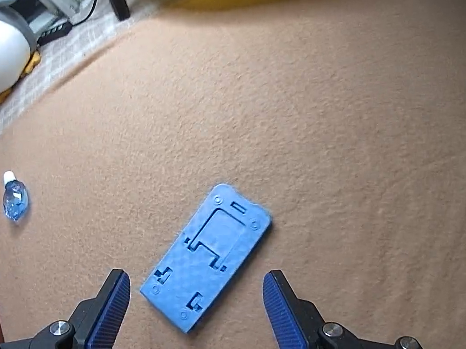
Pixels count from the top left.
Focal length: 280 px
Question: How long is the flat blue plastic plate physically? (in inches)
Answer: 3.0in.

Question: Find the distance between the flat blue plastic plate and the camera. (in inches)
Answer: 5.6in.

